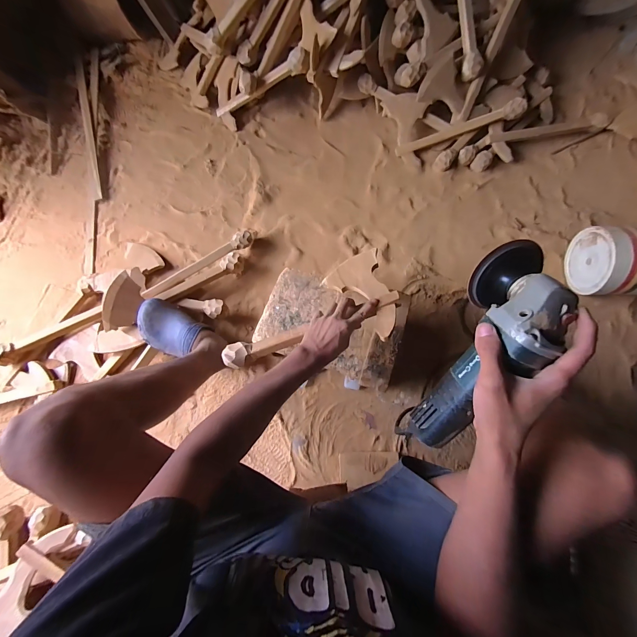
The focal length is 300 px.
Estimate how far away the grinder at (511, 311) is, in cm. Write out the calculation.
Opposite edges: (537, 243), (433, 448)
Actual size ≈ 27.7 cm
Apparent size = sqrt((537 - 433)^2 + (448 - 243)^2) = 230 px
Distance = focal length * actual size / apparent size = 300 * 27.7 / 230 = 36.1 cm
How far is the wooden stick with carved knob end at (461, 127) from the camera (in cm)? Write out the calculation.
Opposite edges: (399, 155), (527, 102)
Actual size ≈ 44.4 cm
Apparent size = sqrt((527 - 399)^2 + (155 - 102)^2) = 139 px
Distance = focal length * actual size / apparent size = 300 * 44.4 / 139 = 95.8 cm
